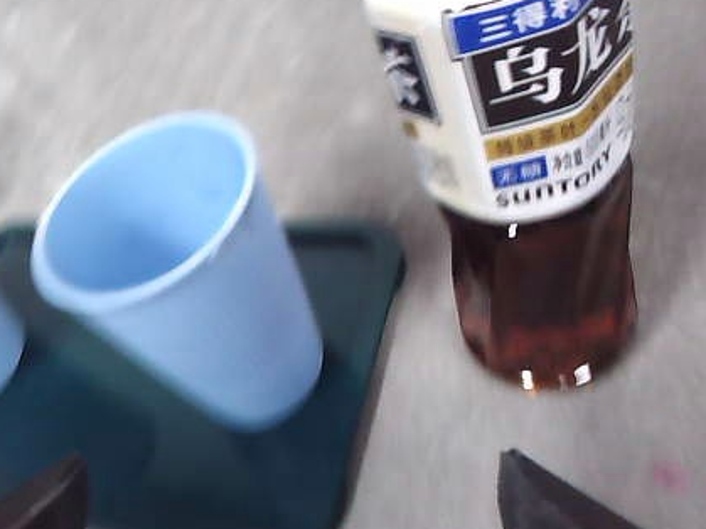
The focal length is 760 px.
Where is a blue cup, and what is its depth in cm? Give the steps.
Position in the image: (162, 243)
Endpoints: (80, 168), (319, 336)
Apparent size = √((319 − 80)² + (336 − 168)²) = 292 px
True size ≈ 11.5 cm
Distance from the camera = focal length × true size / apparent size = 760 × 11.5 / 292 = 29.9 cm
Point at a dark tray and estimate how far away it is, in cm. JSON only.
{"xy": [177, 479], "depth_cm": 32.0}
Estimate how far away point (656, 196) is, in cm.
32.5
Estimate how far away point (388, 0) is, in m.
0.17
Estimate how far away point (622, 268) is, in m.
0.25
